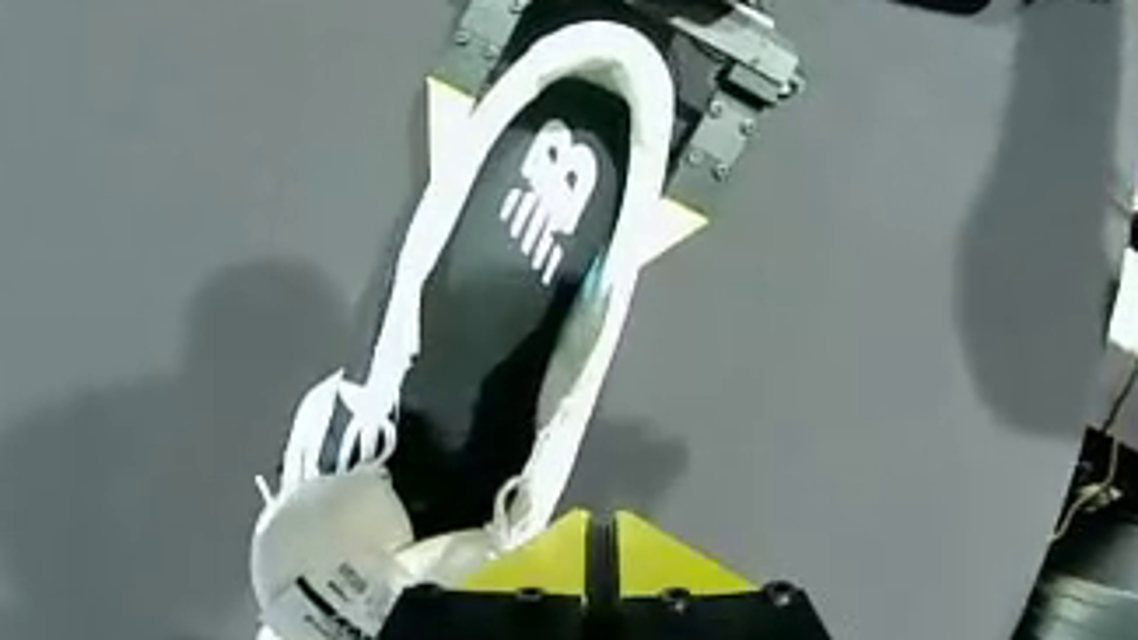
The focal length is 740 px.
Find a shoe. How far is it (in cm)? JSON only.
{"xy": [432, 463], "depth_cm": 27.6}
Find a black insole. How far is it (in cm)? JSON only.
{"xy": [540, 215], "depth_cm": 28.7}
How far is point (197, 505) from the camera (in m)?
0.271
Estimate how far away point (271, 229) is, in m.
0.295
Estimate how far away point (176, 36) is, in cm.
29.0
